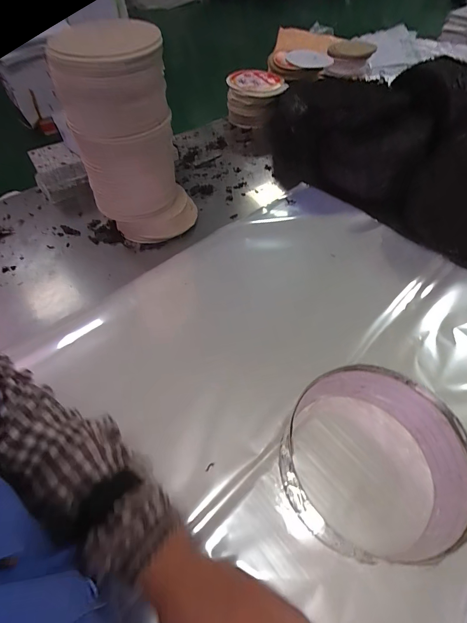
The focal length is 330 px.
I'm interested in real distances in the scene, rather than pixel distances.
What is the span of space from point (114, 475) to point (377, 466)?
1.094ft

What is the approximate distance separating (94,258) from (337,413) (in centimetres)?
54.1

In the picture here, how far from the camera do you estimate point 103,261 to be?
2.178ft

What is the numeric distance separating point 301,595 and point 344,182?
0.71 meters

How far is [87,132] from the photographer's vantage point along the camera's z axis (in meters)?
0.50

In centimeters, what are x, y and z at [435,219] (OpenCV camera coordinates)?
(39.8, -18.0, 64.4)

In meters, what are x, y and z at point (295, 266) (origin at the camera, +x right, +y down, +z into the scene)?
(0.119, -0.086, 0.630)

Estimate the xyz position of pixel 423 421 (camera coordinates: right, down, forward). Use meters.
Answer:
(0.233, 0.134, 0.400)

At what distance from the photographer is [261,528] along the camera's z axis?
1.233ft

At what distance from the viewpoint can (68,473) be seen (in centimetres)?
27.7

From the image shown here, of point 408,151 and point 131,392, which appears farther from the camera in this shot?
point 408,151

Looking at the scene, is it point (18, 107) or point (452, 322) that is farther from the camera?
point (18, 107)

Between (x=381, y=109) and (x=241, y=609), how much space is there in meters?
0.85

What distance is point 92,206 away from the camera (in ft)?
2.49

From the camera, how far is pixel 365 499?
425mm

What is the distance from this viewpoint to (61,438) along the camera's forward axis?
0.30m

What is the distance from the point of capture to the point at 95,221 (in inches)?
27.90

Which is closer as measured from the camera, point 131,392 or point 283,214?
point 131,392

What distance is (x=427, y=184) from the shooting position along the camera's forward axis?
63.6cm

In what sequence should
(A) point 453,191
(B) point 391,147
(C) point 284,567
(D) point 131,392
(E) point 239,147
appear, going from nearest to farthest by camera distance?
(C) point 284,567 < (D) point 131,392 < (A) point 453,191 < (B) point 391,147 < (E) point 239,147

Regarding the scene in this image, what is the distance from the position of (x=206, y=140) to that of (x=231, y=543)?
0.92 meters

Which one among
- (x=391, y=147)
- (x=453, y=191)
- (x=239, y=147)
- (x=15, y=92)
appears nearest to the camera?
(x=453, y=191)

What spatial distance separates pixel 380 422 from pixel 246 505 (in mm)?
211
